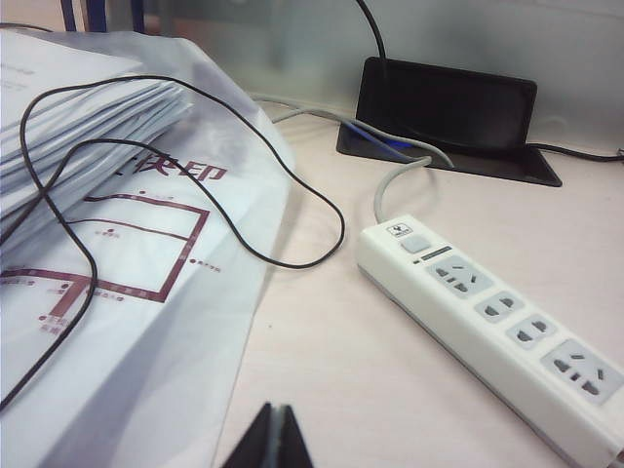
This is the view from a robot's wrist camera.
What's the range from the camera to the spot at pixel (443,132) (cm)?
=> Around 57.9 cm.
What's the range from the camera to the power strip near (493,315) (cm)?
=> Around 26.7 cm.
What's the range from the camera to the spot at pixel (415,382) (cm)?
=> Around 26.4 cm.
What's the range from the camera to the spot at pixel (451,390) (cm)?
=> Around 26.3 cm.
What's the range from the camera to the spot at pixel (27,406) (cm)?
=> Around 19.8 cm.
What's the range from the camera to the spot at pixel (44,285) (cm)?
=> Around 25.0 cm.
